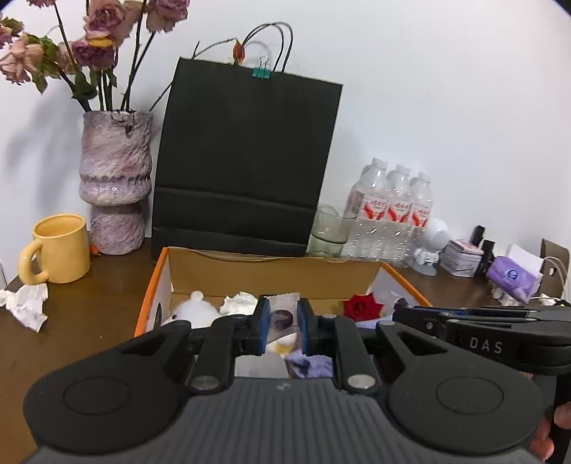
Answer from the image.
Input: Is the spot at pixel <415, 246> nearer the camera than the spot at pixel <243, 324>, or is it the reverse?
A) the spot at pixel <243, 324>
B) the spot at pixel <415, 246>
Output: A
Input: Let me know the depth of the spot at pixel <411, 279>.
A) 55.0 centimeters
B) 85.8 centimeters
Output: A
Input: Is the spot at pixel <281, 267> less than 90 centimeters out from the lens?
A) No
B) Yes
Output: B
Input: Tell me the distance from the viewpoint to the spot at pixel <353, 112>.
A) 48.3 centimeters
B) 23.1 centimeters
Output: A
Input: Is the spot at pixel <221, 335> nearer to the camera than the spot at pixel <334, 106>, or the other way round?
A) the spot at pixel <334, 106>
B) the spot at pixel <221, 335>
Output: B
Input: Using depth, how far is the spot at pixel <353, 112> from the spot at pixel <411, 279>?
A) 16.1 centimeters
B) 24.7 centimeters
C) 38.1 centimeters
Output: C
Input: what is distance between the spot at pixel <415, 246> and the spot at pixel <221, 335>
A) 60.6 centimeters
B) 35.9 centimeters
Output: A
Input: what is distance between the spot at pixel <243, 324> and the spot at pixel <334, 106>
A) 8.8 centimeters
B) 17.8 centimeters
C) 35.8 centimeters
Output: C
